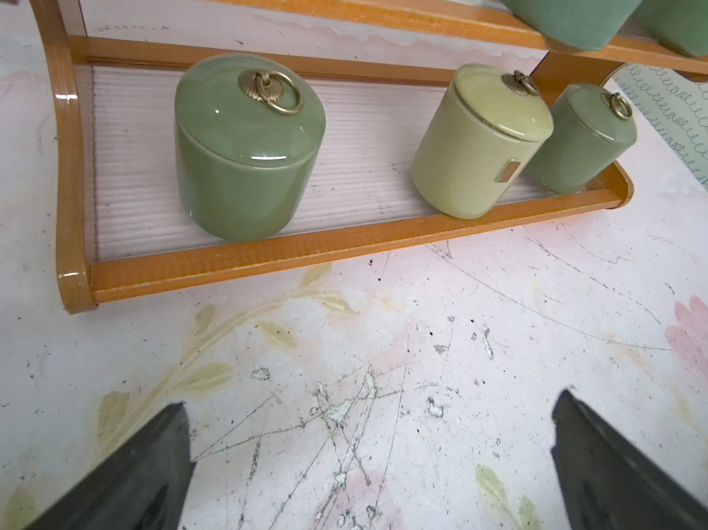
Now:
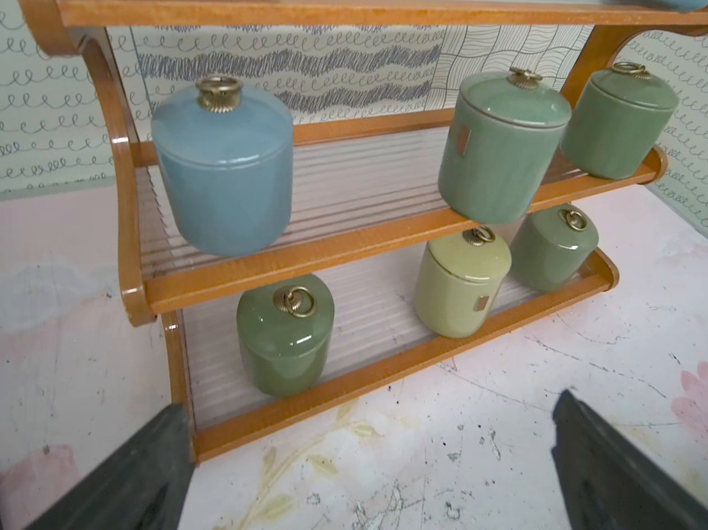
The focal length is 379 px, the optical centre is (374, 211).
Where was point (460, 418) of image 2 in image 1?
[451, 308]
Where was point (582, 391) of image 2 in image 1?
[581, 303]
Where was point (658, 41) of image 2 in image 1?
out of view
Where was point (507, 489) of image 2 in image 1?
[498, 391]
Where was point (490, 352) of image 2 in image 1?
[490, 246]
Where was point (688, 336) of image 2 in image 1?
[682, 270]
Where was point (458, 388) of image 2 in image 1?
[452, 277]
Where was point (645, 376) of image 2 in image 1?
[642, 300]
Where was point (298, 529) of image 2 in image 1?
[237, 407]
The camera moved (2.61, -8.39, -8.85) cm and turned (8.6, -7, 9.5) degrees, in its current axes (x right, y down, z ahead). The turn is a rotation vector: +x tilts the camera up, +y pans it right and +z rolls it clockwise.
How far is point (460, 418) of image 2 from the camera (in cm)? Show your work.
Same point in image 1: (451, 308)
Lens distortion: small, but non-square pixels can throw off triangulation
Estimated depth ≈ 35.4 cm
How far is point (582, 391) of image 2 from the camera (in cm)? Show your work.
Same point in image 1: (581, 303)
Lens distortion: small, but non-square pixels can throw off triangulation
Estimated depth ≈ 39.2 cm
